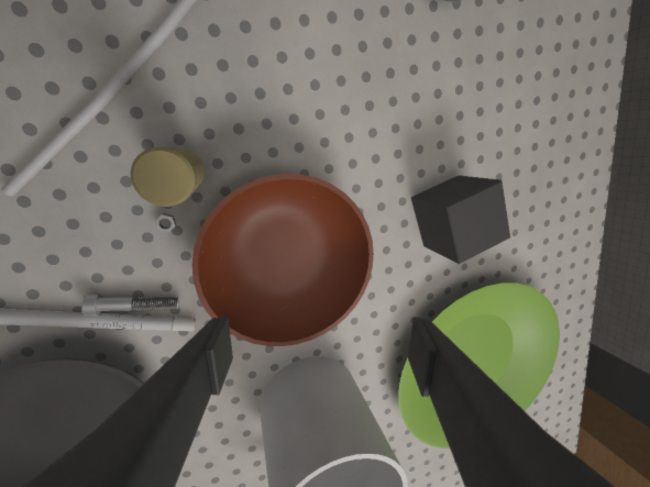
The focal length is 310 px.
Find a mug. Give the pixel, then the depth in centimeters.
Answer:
(325, 435), 17.5 centimeters

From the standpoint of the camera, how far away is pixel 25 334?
0.18 metres

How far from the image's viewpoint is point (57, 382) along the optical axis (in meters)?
0.19

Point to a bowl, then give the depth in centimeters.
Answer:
(283, 259), 20.7 centimeters

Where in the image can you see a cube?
(462, 217)

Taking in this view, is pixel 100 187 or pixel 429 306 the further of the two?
pixel 429 306

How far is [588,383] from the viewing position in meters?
1.82

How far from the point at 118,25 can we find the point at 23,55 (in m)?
0.05

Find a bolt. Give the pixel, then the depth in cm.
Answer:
[124,302], 18.1 cm

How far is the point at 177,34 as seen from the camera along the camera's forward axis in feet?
0.52

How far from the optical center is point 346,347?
0.814 feet

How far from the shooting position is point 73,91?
0.15 metres

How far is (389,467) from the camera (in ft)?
0.65

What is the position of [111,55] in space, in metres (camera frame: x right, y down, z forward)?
(-0.109, -0.096, 0.154)

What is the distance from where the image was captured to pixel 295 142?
0.19 metres

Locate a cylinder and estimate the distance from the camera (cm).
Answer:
(166, 175), 12.3 cm

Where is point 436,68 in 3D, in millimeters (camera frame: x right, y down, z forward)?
(73, -116, 205)

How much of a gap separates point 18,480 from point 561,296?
44.1 cm

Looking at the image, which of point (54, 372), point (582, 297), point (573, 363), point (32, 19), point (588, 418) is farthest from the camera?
point (588, 418)

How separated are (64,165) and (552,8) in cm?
32.6

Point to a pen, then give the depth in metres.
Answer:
(77, 319), 0.177 metres

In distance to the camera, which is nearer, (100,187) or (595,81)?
(100,187)

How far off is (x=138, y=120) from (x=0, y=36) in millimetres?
63
